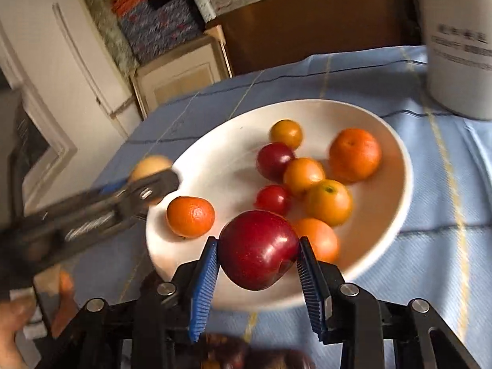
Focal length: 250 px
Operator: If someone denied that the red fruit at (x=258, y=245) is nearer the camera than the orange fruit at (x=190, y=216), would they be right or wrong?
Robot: Wrong
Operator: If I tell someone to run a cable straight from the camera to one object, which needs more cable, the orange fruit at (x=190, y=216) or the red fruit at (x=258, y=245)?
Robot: The orange fruit
